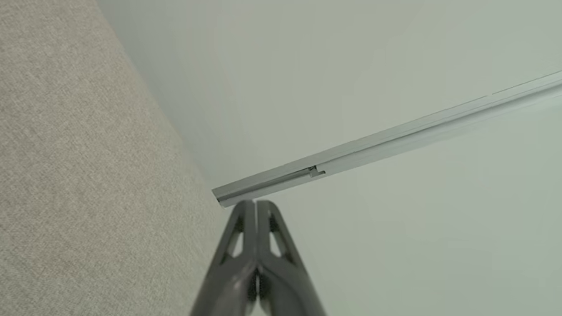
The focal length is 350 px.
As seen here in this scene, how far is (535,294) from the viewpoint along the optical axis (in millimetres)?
1014

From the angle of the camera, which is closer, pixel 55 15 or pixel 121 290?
pixel 121 290

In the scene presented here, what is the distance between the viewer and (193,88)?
70.9 centimetres

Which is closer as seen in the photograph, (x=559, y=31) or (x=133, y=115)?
(x=133, y=115)

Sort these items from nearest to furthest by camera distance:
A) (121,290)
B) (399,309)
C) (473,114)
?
(121,290), (473,114), (399,309)

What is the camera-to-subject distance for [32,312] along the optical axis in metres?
0.16

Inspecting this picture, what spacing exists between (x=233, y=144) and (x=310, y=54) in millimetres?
248

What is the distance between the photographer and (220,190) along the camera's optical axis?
2.737 feet

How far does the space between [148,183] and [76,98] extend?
95 millimetres

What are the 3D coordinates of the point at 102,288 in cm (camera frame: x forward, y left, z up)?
(21.4, 11.6, -8.5)

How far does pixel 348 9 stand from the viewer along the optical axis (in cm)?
65.1

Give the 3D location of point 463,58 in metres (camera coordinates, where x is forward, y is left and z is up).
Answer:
(0.696, -0.349, 0.190)

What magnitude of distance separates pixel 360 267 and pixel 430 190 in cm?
28.9

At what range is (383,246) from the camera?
0.93 m

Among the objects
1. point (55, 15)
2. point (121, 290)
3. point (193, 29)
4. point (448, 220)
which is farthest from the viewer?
point (448, 220)

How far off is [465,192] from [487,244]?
19.4 cm

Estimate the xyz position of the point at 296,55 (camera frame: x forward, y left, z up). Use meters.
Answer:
(0.687, -0.028, 0.197)

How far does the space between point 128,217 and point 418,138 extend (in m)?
0.67

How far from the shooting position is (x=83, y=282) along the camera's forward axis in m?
0.20

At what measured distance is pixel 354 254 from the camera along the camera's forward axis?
937 mm

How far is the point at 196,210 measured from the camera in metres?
0.40

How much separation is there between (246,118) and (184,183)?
36.6cm
